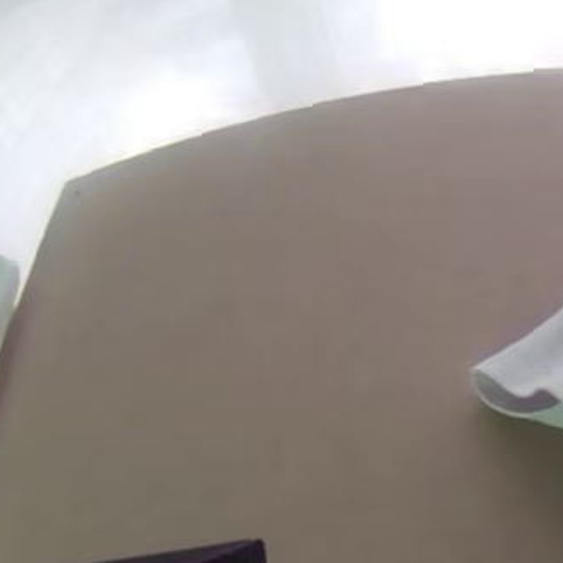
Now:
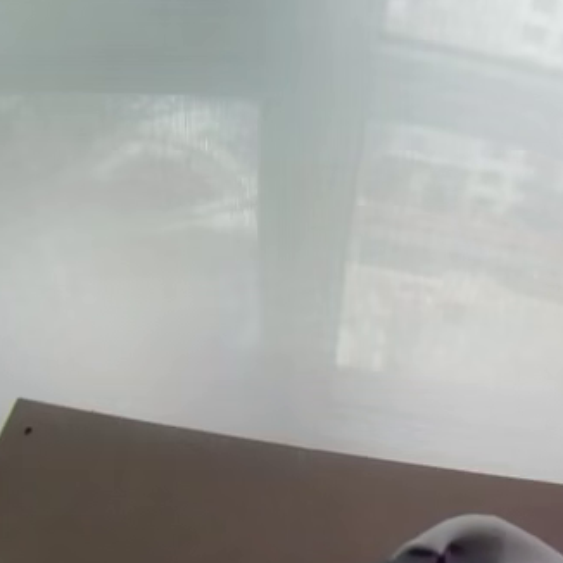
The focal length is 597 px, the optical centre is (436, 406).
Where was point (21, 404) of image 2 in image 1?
[69, 184]
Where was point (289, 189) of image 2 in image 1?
out of view
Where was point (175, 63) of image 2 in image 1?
out of view
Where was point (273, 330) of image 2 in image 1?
[280, 94]
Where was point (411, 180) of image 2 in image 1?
out of view
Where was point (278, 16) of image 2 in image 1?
out of view
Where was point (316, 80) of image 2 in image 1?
out of view
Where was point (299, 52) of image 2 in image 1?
out of view
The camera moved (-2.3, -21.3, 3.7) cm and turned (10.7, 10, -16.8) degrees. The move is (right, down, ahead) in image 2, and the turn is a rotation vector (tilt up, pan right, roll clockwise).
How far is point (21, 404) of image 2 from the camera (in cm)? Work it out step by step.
Same point in image 1: (69, 184)
Lens distortion: too large to triangulate
Depth by eye ~ 36.9 cm
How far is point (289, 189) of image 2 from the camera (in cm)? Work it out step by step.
Same point in image 1: out of view, so can't triangulate
Depth by eye ~ 46.7 cm
